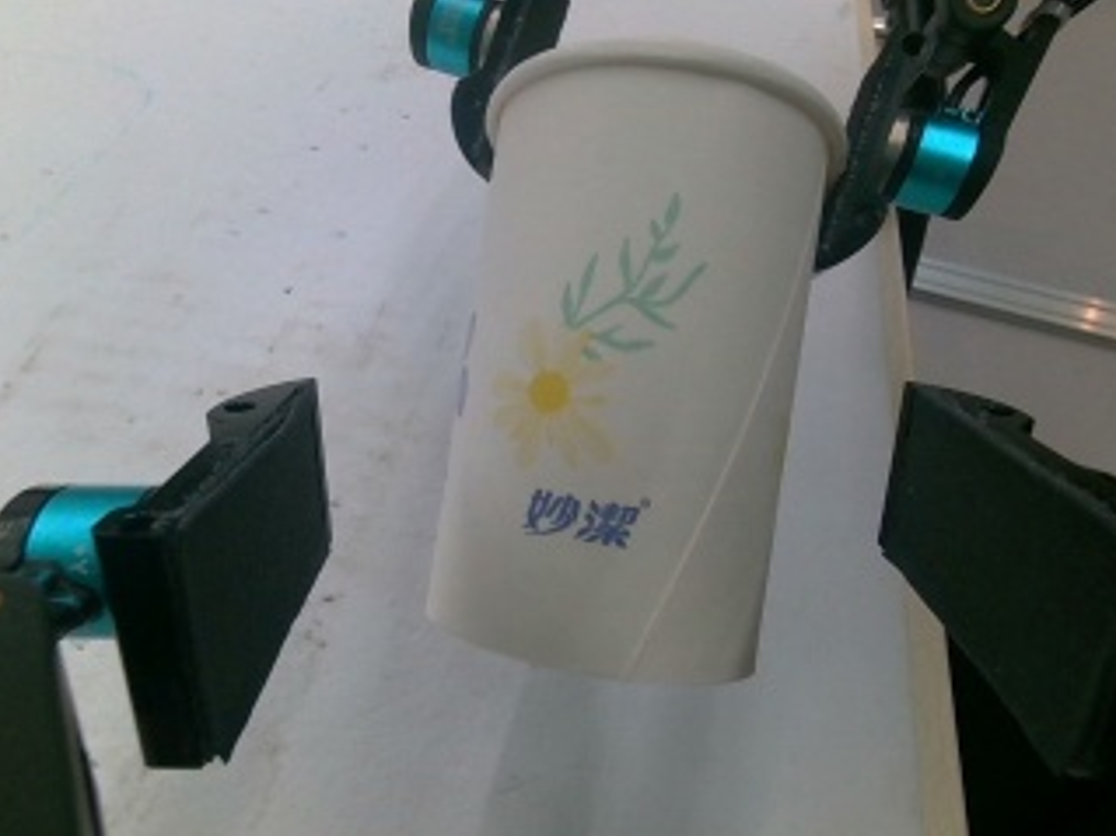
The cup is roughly 4.7 centimetres across.
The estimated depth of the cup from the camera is 10.0 centimetres.
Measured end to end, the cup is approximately 8.2 centimetres.
